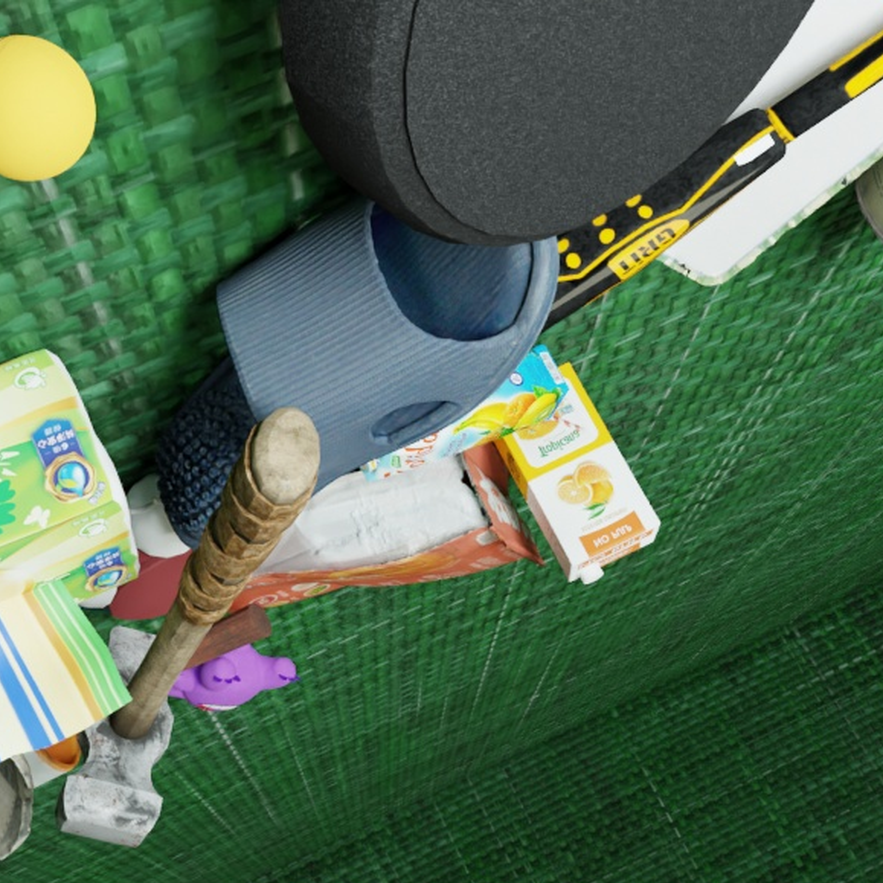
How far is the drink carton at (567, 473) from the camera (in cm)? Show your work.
Opposite edges: (558, 369), (655, 539)
Actual size across the line of sight: about 11.9 cm
Apparent size = sqrt((655 - 558)^2 + (539 - 369)^2) = 196 px
Focal length: about 1400 px
Depth = focal length * actual size / apparent size = 1400 * 11.9 / 196 = 85.0 cm
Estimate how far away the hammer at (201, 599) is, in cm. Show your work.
Opposite edges: (287, 407), (82, 837)
Actual size across the line of sight: about 21.4 cm
Apparent size = sqrt((287 - 82)^2 + (837 - 407)^2) = 476 px
Depth = focal length * actual size / apparent size = 1400 * 21.4 / 476 = 62.9 cm
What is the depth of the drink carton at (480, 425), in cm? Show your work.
Opposite edges: (368, 481), (551, 355)
Actual size across the line of sight: about 12.5 cm
Apparent size = sqrt((551 - 368)^2 + (481 - 355)^2) = 222 px
Depth = focal length * actual size / apparent size = 1400 * 12.5 / 222 = 78.8 cm
